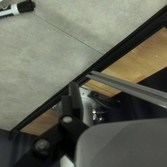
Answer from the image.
**Question:** Okay, the spot at pixel (107, 135) versus the spot at pixel (140, 22): which one's closer to the camera?
[A] the spot at pixel (107, 135) [B] the spot at pixel (140, 22)
**Answer:** A

**Question:** For the grey metal bar at (129, 88) and the spot at pixel (135, 146), how much farther from the camera is the first?
[A] 384mm [B] 569mm [C] 259mm
**Answer:** C

**Question:** Which has more distance from the camera: the spot at pixel (93, 150) or the spot at pixel (61, 152)?
[A] the spot at pixel (61, 152) [B] the spot at pixel (93, 150)
**Answer:** A

**Question:** Could you estimate how far the spot at pixel (19, 91) is from the camera?
[A] 284mm [B] 491mm [C] 1470mm [D] 849mm
**Answer:** B

